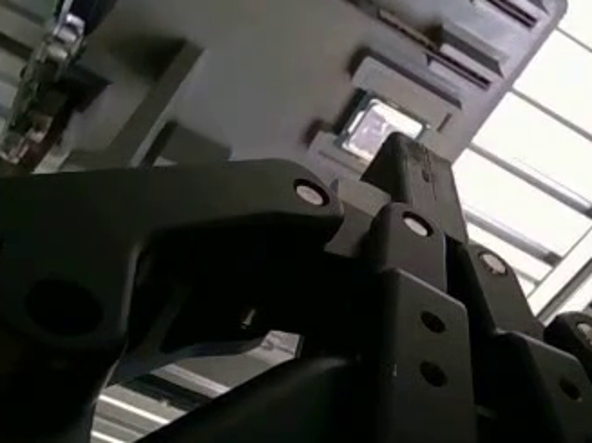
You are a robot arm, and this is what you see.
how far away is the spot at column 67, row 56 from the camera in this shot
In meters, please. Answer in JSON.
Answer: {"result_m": 0.306}
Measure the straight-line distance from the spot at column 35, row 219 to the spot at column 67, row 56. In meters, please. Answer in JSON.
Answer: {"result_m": 0.243}
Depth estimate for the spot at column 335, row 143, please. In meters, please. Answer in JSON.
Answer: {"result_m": 0.374}
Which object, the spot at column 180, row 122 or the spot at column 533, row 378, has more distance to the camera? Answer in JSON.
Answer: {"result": "spot at column 180, row 122"}
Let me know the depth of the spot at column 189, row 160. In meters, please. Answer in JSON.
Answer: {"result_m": 0.367}
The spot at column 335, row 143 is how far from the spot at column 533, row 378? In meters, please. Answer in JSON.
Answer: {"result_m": 0.294}
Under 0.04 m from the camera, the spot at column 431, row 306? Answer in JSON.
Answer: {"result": false}
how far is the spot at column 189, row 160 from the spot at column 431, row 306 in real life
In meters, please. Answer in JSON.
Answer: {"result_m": 0.285}
